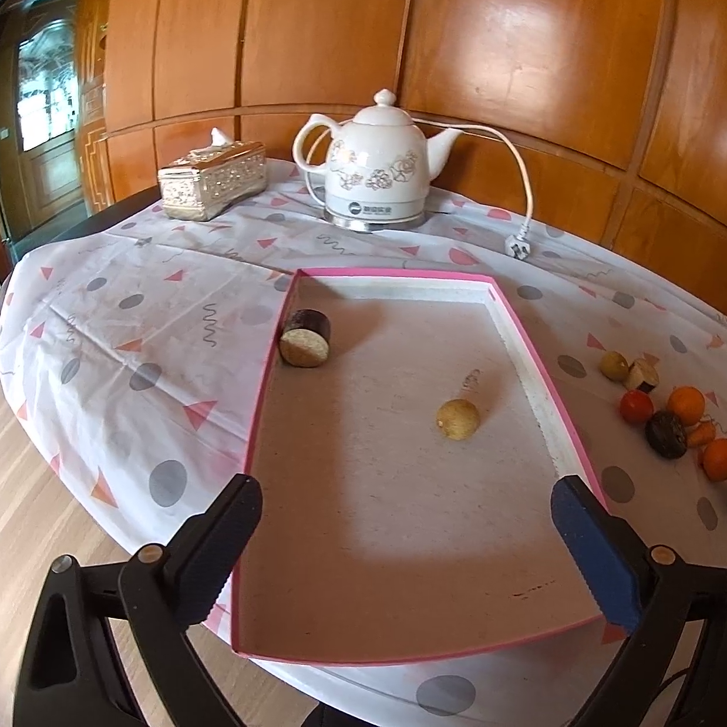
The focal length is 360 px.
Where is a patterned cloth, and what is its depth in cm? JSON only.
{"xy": [133, 343], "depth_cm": 25.2}
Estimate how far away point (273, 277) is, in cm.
34.5
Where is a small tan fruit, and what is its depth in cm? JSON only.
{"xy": [459, 418], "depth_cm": 20.8}
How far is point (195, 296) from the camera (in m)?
0.31
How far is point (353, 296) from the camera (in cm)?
32.4
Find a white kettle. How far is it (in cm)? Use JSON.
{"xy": [380, 166], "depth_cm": 39.4}
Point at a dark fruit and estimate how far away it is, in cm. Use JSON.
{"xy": [665, 431], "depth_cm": 23.2}
